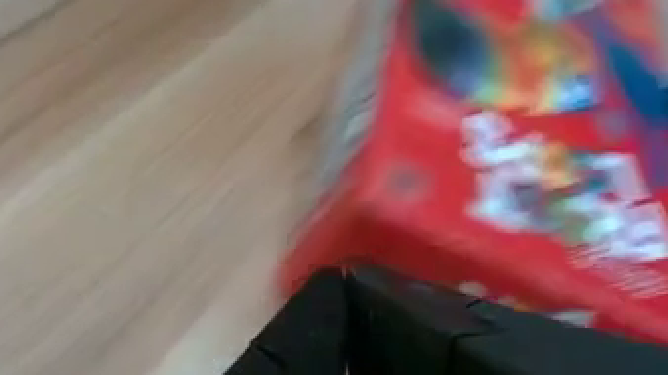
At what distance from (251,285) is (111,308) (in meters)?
0.029

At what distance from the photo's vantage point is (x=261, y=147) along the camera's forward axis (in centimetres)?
15.7

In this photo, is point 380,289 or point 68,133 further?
point 68,133

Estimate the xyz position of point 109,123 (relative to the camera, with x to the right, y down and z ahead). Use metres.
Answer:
(-0.052, -0.015, 0.143)

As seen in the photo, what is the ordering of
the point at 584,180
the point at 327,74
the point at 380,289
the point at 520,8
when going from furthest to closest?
the point at 327,74, the point at 520,8, the point at 584,180, the point at 380,289

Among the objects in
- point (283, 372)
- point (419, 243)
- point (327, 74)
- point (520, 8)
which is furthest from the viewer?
point (327, 74)

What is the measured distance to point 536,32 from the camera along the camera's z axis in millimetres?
155

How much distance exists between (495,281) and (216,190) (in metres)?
0.065

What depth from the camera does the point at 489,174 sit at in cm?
12.0

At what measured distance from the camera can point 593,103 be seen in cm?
14.9

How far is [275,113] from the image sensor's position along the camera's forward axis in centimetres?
16.6

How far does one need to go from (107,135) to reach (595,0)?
13.2cm

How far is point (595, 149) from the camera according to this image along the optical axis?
13.9cm

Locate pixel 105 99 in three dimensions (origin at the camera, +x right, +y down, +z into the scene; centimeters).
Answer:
(-5.4, -2.1, 14.6)

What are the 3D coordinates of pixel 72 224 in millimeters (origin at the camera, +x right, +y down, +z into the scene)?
(-53, 7, 126)

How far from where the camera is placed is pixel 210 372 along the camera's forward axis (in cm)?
12.1

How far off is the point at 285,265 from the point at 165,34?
7.2cm

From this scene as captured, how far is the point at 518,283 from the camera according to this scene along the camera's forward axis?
0.112 meters

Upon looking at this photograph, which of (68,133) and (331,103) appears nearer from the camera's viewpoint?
(68,133)

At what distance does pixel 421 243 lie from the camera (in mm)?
109

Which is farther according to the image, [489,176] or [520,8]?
[520,8]

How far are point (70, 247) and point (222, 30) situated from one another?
0.079 m
